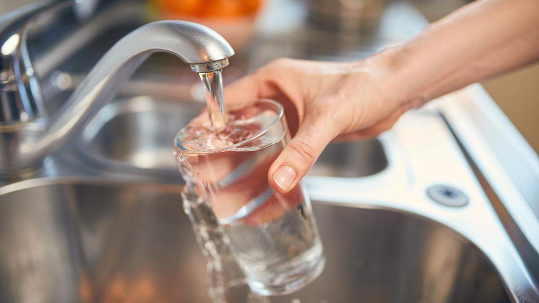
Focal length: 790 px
max dimension of the glass rim at [240, 142]	7.0 cm
the drinking glass at [255, 204] - width	7.7 cm
object length the drinking glass at [255, 204]	12.5 cm
